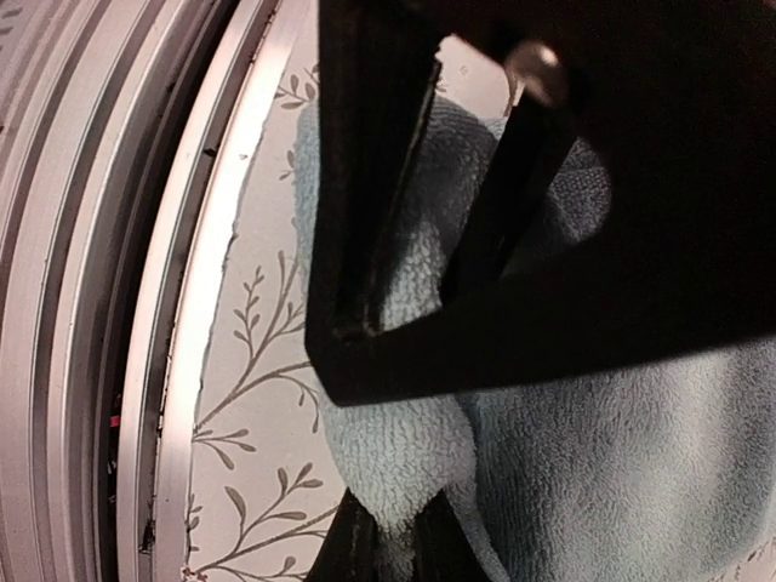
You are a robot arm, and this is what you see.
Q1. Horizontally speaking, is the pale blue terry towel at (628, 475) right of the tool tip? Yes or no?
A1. Yes

